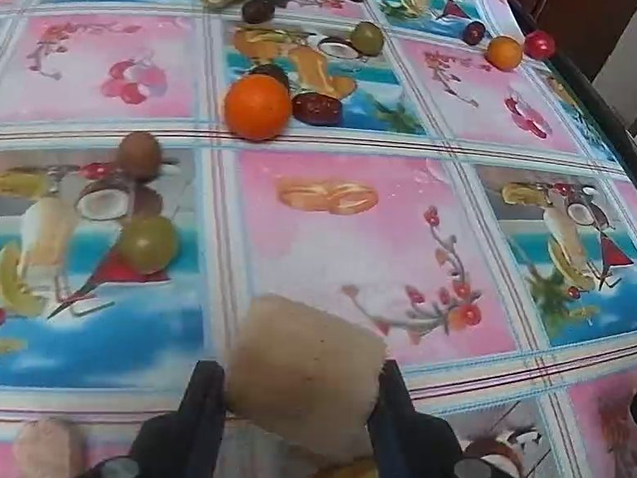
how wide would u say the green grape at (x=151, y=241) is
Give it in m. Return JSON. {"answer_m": 0.024}
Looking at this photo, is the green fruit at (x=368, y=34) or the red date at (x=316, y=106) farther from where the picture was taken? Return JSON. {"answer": "green fruit"}
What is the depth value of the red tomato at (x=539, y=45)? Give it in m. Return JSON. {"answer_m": 0.422}
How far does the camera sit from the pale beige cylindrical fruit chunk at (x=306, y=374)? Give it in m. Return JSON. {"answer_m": 0.107}
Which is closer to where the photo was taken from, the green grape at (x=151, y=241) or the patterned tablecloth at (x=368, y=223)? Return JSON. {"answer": "green grape"}
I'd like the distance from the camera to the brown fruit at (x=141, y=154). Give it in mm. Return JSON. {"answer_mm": 221}
